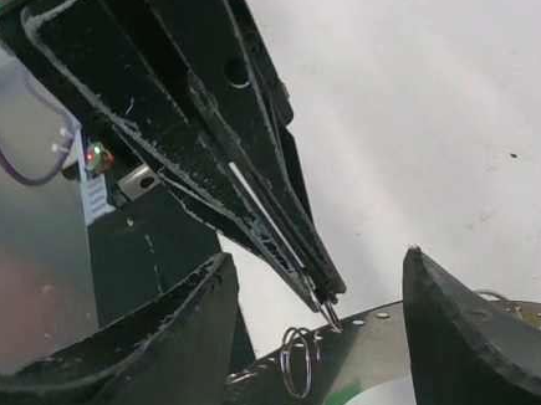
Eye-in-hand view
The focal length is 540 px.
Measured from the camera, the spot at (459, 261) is 37.5 cm away.
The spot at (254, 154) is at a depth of 16.9 cm.
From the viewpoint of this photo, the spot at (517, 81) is 42.6 cm away.
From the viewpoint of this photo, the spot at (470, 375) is 7.7 cm away.
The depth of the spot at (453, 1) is 49.7 cm.
